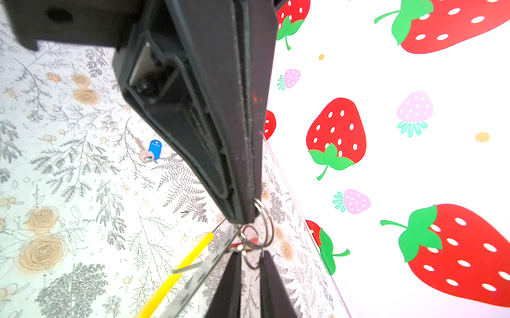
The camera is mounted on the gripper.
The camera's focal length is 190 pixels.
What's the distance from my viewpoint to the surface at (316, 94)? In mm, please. 585 mm
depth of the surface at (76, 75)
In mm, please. 368 mm
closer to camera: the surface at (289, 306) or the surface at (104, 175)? the surface at (289, 306)
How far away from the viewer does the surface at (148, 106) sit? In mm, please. 85 mm
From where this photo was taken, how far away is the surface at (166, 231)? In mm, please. 328 mm
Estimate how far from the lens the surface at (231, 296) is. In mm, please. 67 mm
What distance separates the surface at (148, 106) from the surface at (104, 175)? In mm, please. 305 mm
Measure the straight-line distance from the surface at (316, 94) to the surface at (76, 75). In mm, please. 581 mm
